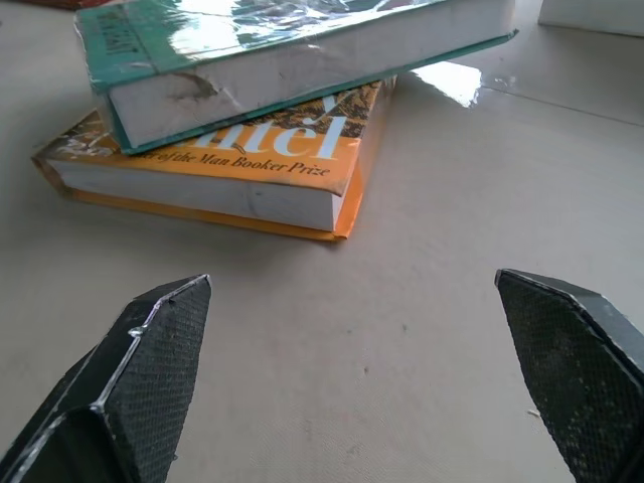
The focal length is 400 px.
Looking through the camera, point (389, 287) is about 17.2cm away.
Looking through the camera, the teal book located at (272, 50) is about 18.3cm away.
Looking through the camera, point (212, 157) is about 17.9cm away.
Looking through the camera, point (439, 59) is about 22.5cm away.
Looking through the camera, point (336, 283) is about 17.5cm away.
Looking through the camera, point (195, 361) is about 9.0cm away.
